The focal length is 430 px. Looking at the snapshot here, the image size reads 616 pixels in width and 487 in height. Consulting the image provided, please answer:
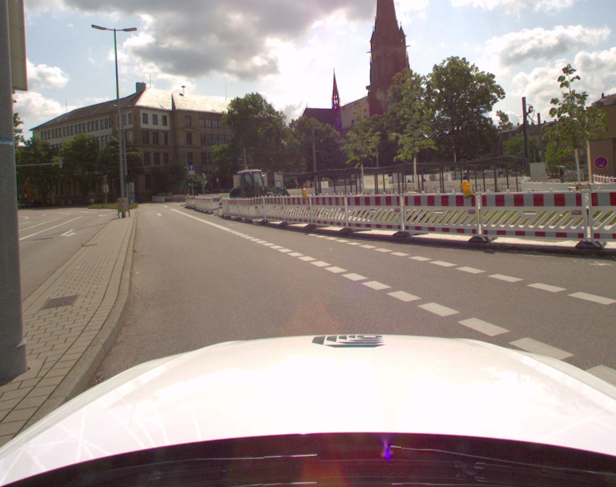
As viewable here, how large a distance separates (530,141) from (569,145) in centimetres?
1729

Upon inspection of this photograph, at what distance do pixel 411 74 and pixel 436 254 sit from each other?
34.2 ft

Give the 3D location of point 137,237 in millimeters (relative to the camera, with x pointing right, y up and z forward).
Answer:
(-5743, 271, 15359)

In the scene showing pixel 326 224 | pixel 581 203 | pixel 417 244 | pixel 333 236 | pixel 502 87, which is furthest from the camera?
pixel 502 87

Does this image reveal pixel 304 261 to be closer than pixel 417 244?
Yes

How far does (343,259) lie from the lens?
8.39 meters

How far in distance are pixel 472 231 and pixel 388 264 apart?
329 centimetres

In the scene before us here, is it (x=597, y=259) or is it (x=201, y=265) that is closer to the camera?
(x=597, y=259)

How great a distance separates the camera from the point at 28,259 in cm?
1206

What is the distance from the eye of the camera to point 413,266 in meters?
7.14

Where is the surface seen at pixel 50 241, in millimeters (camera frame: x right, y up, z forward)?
(-9564, 161, 17139)

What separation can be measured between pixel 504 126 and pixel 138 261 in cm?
6723

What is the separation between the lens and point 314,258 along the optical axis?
8.59 meters

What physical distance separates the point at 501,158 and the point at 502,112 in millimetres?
47202

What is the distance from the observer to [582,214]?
14.7 m

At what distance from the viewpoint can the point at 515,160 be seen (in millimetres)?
29310

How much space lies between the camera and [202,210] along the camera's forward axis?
34.2 m

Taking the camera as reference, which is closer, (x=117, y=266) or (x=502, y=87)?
(x=117, y=266)

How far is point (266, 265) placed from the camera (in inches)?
325

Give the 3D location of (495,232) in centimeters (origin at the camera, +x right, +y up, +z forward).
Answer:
(409, 23, 912)

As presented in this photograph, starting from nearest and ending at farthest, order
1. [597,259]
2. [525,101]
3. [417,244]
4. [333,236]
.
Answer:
[597,259] → [417,244] → [333,236] → [525,101]

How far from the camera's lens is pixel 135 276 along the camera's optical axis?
7919mm

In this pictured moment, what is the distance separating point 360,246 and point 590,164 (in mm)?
17461
